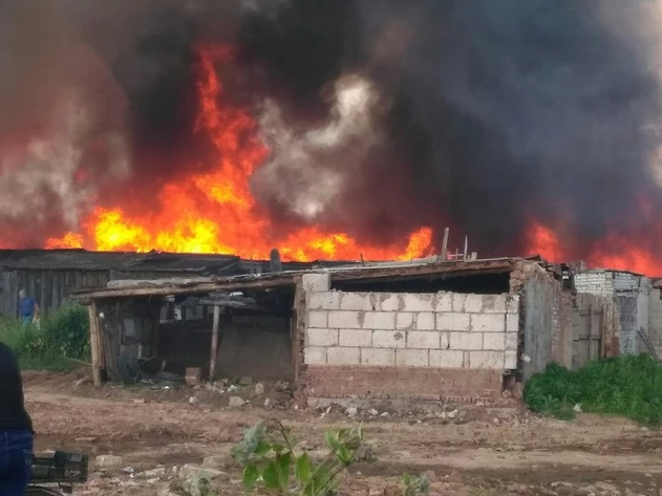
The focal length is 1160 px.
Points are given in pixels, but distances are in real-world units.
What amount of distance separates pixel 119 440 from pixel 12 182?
28.2 m

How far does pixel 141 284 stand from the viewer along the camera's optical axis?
20.0m

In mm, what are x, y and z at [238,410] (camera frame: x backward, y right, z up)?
(-17868, -1434, -2524)

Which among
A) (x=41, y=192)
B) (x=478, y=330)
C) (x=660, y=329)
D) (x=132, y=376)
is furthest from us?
(x=41, y=192)

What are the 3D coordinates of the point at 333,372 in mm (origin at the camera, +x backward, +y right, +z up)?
(-17378, 31, -1882)

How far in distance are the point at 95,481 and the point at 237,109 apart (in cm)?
3299

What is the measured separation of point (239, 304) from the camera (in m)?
20.4

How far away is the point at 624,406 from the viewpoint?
17.8m

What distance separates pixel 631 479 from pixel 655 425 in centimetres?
591

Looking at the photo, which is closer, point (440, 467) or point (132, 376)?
point (440, 467)

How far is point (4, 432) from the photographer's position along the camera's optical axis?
5.52 m

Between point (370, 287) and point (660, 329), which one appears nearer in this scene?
point (370, 287)

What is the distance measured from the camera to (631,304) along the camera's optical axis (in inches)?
1021

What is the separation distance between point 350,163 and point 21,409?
3743cm

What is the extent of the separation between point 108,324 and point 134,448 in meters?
6.73

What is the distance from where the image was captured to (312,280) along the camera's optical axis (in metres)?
17.5

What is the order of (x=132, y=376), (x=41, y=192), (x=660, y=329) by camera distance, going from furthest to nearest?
(x=41, y=192) → (x=660, y=329) → (x=132, y=376)

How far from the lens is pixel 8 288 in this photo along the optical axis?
34256 mm

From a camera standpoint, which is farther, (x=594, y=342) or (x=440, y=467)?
(x=594, y=342)

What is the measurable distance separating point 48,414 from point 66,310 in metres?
7.21

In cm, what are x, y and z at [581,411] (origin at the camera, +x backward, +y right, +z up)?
(-1764, 384, -251)

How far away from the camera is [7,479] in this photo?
18.4 ft

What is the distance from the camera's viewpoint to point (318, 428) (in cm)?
1586
